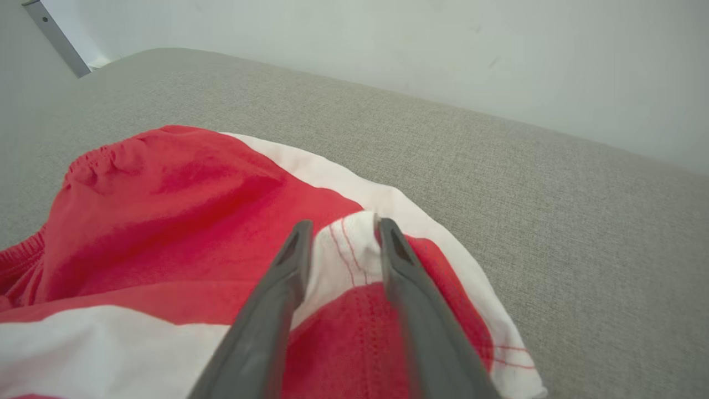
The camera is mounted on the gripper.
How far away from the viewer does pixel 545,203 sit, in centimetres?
19.1 centimetres
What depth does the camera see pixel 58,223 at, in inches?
5.8 inches
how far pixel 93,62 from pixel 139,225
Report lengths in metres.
1.127 metres
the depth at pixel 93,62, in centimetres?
83.9 centimetres
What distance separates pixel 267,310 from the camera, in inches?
2.9 inches
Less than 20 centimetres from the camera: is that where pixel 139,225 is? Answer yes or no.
yes
